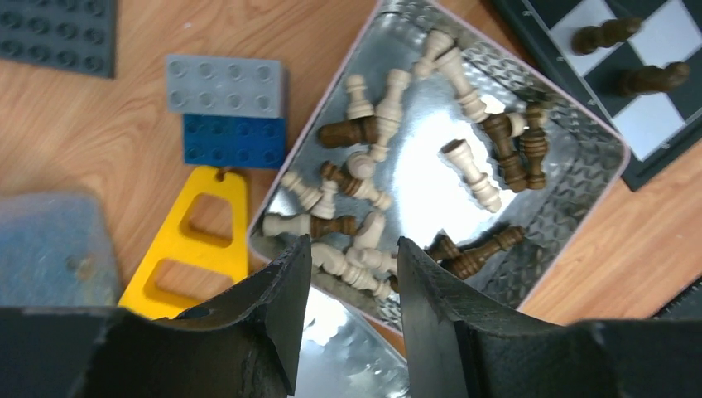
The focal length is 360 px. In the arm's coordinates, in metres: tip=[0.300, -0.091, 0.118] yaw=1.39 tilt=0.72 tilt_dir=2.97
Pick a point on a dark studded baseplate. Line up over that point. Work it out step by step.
Dark studded baseplate: at (54, 33)
Spot straight below the gripper: (355, 201)
Gap right in the image ≈ -0.187 m
Gap up in the image ≈ 0.106 m
Image right, in the arm's axes = (cos(yaw), sin(yaw)) = (cos(1.39), sin(1.39)) = (0.180, 0.984)
Image up, in the arm's axes = (-sin(yaw), cos(yaw)) = (-0.984, 0.180)
Move = gap right * image right + gap up * image up = -0.187 * (0.180, 0.984) + 0.106 * (-0.984, 0.180) = (-0.138, -0.165) m
Target = tip + move = (0.300, -0.091) + (-0.138, -0.165) = (0.162, -0.256) m
Length of the move = sqrt((-0.138)^2 + (-0.165)^2) = 0.215 m
Lined up to begin with (within 0.02 m)? 0.215 >= 0.02, so no
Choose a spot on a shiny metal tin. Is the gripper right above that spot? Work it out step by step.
Shiny metal tin: at (572, 165)
Spot straight below the gripper: (355, 201)
Gap right in the image ≈ 0.154 m
Gap up in the image ≈ 0.027 m
Image right, in the arm's axes = (cos(yaw), sin(yaw)) = (cos(1.39), sin(1.39)) = (0.180, 0.984)
Image up, in the arm's axes = (-sin(yaw), cos(yaw)) = (-0.984, 0.180)
Move = gap right * image right + gap up * image up = 0.154 * (0.180, 0.984) + 0.027 * (-0.984, 0.180) = (0.001, 0.156) m
Target = tip + move = (0.300, -0.091) + (0.001, 0.156) = (0.301, 0.065) m
Length of the move = sqrt(0.001^2 + 0.156^2) = 0.156 m
Lined up (within 0.02 m)? 0.156 >= 0.02, so no
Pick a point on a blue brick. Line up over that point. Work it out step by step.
Blue brick: at (234, 141)
Spot straight below the gripper: (355, 201)
Gap right in the image ≈ -0.076 m
Gap up in the image ≈ 0.041 m
Image right, in the arm's axes = (cos(yaw), sin(yaw)) = (cos(1.39), sin(1.39)) = (0.180, 0.984)
Image up, in the arm's axes = (-sin(yaw), cos(yaw)) = (-0.984, 0.180)
Move = gap right * image right + gap up * image up = -0.076 * (0.180, 0.984) + 0.041 * (-0.984, 0.180) = (-0.054, -0.067) m
Target = tip + move = (0.300, -0.091) + (-0.054, -0.067) = (0.246, -0.158) m
Length of the move = sqrt((-0.054)^2 + (-0.067)^2) = 0.086 m
Lined up to begin with (within 0.02 m)? 0.086 >= 0.02, so no
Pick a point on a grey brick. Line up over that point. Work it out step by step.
Grey brick: at (224, 84)
Spot straight below the gripper: (355, 201)
Gap right in the image ≈ -0.074 m
Gap up in the image ≈ 0.073 m
Image right, in the arm's axes = (cos(yaw), sin(yaw)) = (cos(1.39), sin(1.39)) = (0.180, 0.984)
Image up, in the arm's axes = (-sin(yaw), cos(yaw)) = (-0.984, 0.180)
Move = gap right * image right + gap up * image up = -0.074 * (0.180, 0.984) + 0.073 * (-0.984, 0.180) = (-0.085, -0.060) m
Target = tip + move = (0.300, -0.091) + (-0.085, -0.060) = (0.215, -0.151) m
Length of the move = sqrt((-0.085)^2 + (-0.060)^2) = 0.104 m
Lined up to begin with (within 0.02 m)? 0.104 >= 0.02, so no
